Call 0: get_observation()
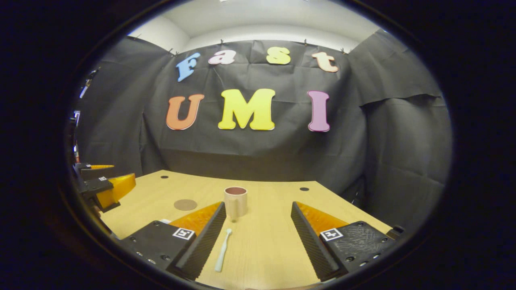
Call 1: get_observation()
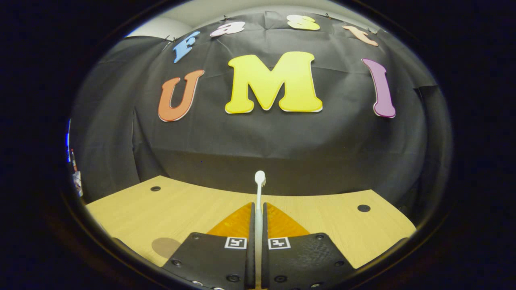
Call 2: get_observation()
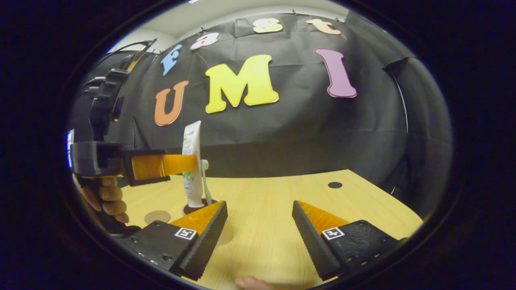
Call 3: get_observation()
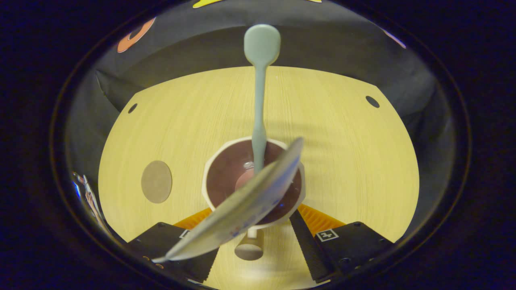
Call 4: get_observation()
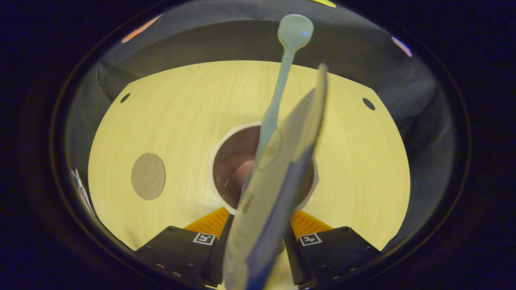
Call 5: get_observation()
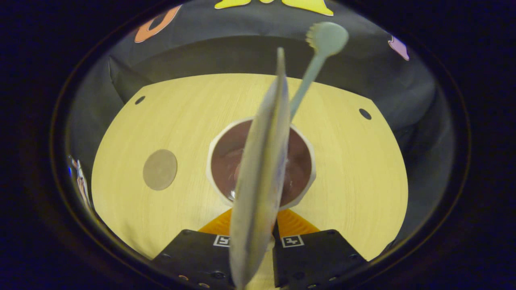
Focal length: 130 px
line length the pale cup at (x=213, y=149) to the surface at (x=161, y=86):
22 inches
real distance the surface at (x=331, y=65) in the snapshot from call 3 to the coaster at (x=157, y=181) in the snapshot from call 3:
24 inches
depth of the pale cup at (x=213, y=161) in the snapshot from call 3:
4 inches
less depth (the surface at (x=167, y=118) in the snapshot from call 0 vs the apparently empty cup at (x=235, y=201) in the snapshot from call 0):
The apparently empty cup at (x=235, y=201) in the snapshot from call 0
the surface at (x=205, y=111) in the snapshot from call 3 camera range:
10 inches
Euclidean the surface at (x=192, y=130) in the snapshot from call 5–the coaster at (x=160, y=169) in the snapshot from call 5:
5 inches
